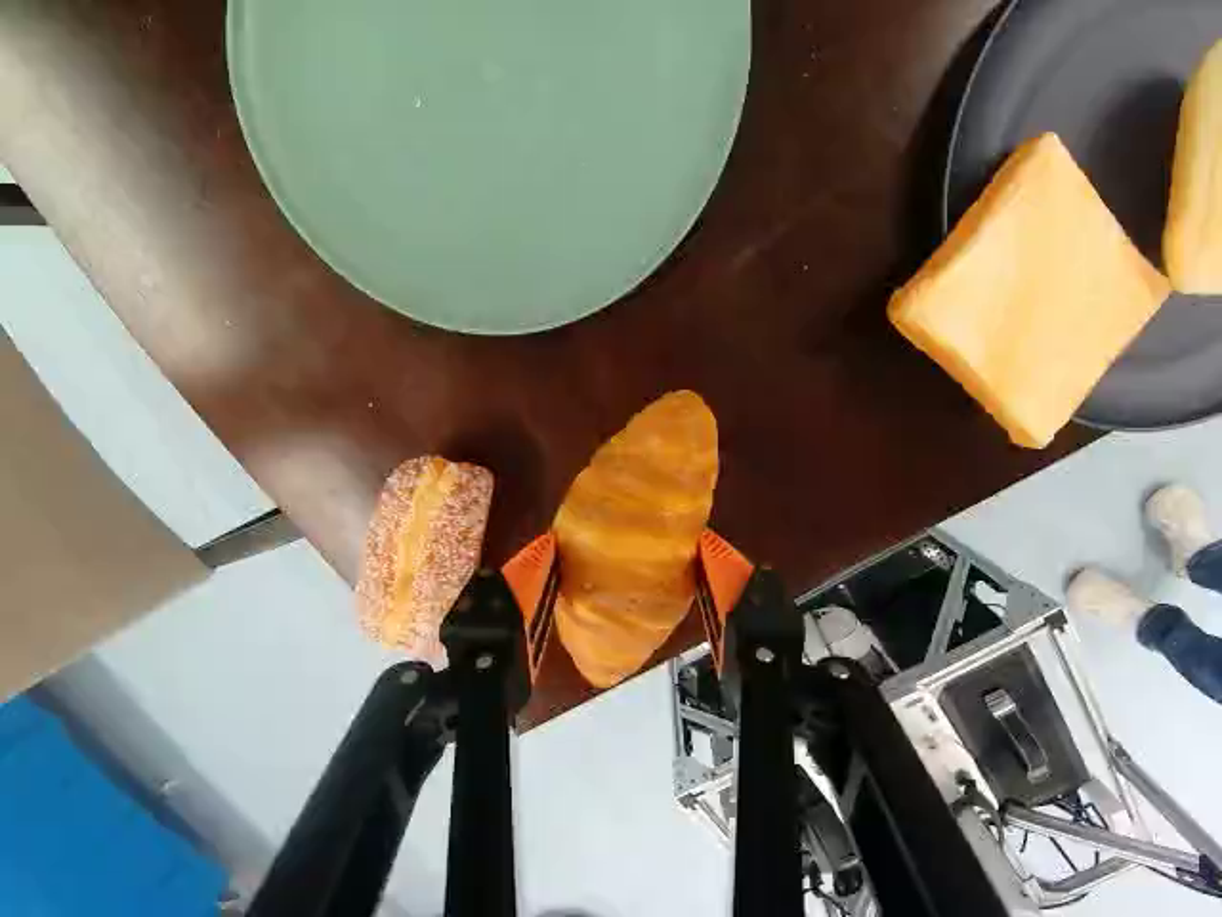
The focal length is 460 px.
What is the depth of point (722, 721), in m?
0.69
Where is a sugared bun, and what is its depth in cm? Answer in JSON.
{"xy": [430, 516], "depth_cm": 24.6}
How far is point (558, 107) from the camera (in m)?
0.22
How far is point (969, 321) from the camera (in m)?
0.22
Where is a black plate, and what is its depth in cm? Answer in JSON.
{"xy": [1093, 71], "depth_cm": 21.0}
